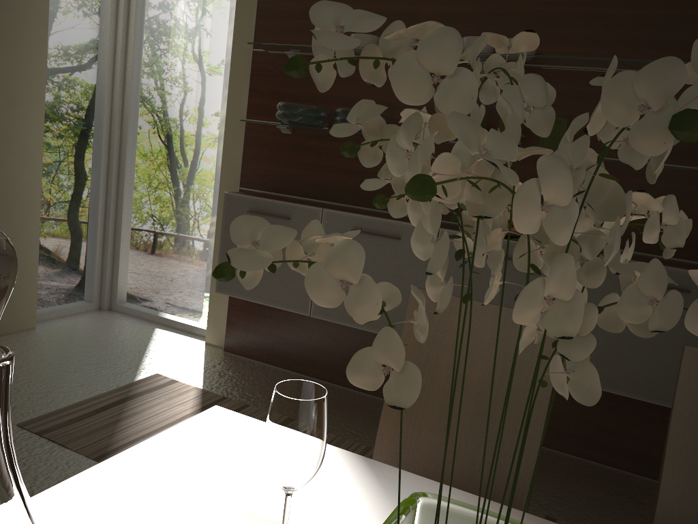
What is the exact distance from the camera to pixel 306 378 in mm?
3571

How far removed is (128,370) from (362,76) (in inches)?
130

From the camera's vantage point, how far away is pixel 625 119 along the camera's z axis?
0.82ft

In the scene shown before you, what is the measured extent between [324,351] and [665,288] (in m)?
3.27

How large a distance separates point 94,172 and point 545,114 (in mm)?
4254

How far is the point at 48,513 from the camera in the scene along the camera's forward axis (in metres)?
0.79

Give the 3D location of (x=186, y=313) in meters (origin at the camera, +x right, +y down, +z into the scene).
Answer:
(-1.12, 0.35, 4.15)

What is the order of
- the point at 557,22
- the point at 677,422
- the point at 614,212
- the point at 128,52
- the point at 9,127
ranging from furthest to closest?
the point at 128,52 > the point at 9,127 > the point at 557,22 > the point at 677,422 > the point at 614,212

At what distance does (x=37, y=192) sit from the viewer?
3.66 meters

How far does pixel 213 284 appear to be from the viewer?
12.7 feet

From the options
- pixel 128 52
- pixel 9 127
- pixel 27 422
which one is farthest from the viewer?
pixel 128 52

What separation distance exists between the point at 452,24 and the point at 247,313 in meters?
2.02

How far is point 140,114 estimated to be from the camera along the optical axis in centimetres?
415

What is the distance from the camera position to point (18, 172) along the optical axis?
352 centimetres

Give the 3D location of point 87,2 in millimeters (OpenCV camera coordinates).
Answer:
(-1669, -1656, 3860)

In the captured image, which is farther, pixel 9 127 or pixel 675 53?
pixel 9 127

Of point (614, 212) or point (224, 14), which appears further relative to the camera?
point (224, 14)

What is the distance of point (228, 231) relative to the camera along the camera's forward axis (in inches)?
131

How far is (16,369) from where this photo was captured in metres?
3.17

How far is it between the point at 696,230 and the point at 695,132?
282 cm

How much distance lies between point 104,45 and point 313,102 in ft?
5.46

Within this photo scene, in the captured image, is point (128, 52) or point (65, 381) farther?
point (128, 52)

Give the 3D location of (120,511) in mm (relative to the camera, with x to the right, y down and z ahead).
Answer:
(-309, 337, 818)
